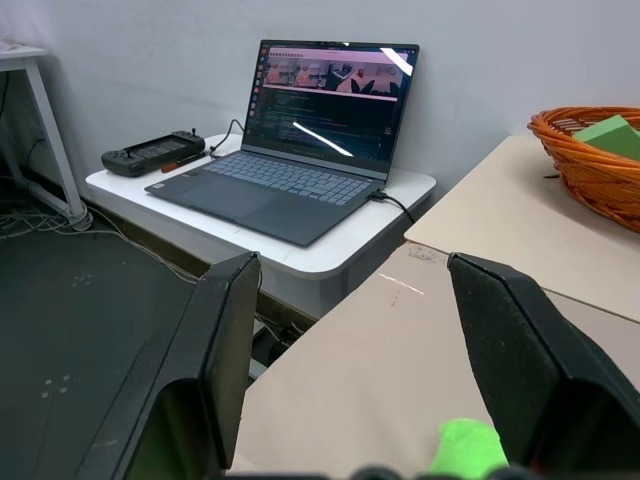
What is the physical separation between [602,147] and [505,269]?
43.7 cm

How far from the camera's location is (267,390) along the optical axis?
0.23 m

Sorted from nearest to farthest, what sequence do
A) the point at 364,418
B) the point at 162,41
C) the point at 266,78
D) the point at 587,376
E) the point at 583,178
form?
the point at 587,376
the point at 364,418
the point at 583,178
the point at 266,78
the point at 162,41

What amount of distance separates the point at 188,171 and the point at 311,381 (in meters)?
0.61

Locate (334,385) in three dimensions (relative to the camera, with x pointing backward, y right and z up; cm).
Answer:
(-23.4, 0.9, -8.6)

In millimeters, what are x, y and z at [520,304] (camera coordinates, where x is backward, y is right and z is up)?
(-74, 38, -12)

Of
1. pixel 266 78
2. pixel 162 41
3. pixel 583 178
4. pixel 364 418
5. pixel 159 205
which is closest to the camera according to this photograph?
pixel 364 418

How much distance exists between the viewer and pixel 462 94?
66.0 cm

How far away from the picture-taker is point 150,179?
0.73m

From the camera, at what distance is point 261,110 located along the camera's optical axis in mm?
824

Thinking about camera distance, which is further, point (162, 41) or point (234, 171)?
point (162, 41)

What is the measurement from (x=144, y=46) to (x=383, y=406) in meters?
1.14

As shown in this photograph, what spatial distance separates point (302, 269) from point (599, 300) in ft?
1.01

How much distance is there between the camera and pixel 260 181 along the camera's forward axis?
2.329 feet

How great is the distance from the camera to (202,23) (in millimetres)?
899

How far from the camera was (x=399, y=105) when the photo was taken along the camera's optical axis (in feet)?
2.27

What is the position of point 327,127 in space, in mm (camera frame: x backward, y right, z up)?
(-757, 14, 217)

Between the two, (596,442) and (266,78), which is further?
(266,78)

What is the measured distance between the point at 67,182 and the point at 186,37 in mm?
963

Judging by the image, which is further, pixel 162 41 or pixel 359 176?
pixel 162 41

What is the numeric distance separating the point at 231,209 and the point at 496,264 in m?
0.55

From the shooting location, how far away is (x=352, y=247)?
53.3 centimetres

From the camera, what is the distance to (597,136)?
423 millimetres
